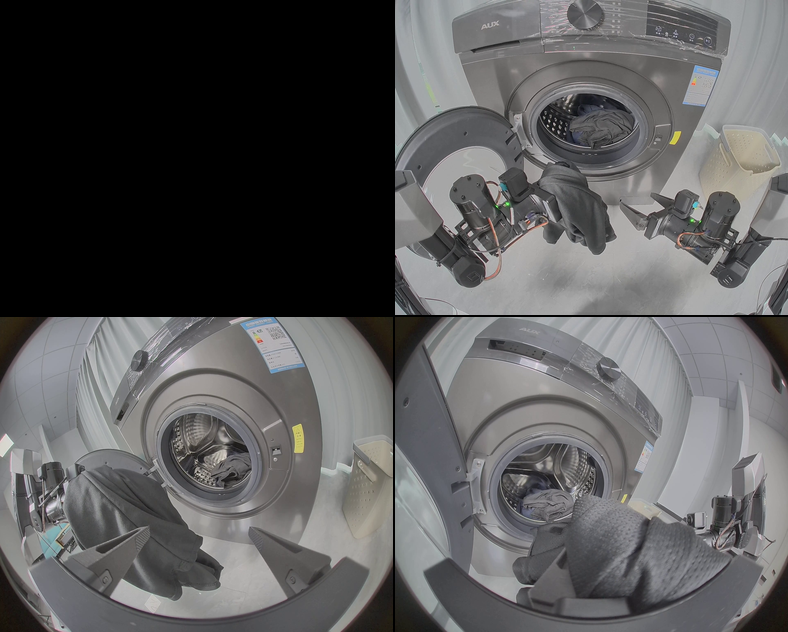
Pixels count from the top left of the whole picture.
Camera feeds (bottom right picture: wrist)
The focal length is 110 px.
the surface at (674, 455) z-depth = 187 cm
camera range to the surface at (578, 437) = 23 cm
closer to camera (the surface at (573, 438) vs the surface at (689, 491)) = the surface at (573, 438)
